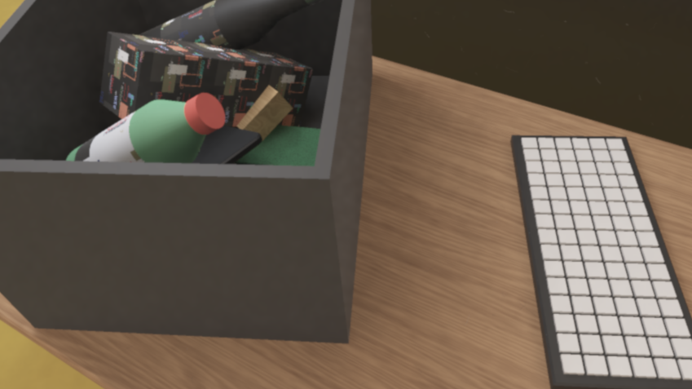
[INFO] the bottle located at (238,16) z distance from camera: 61.3 cm
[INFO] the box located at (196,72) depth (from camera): 55.7 cm
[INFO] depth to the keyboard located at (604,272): 52.5 cm
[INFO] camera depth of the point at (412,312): 52.8 cm
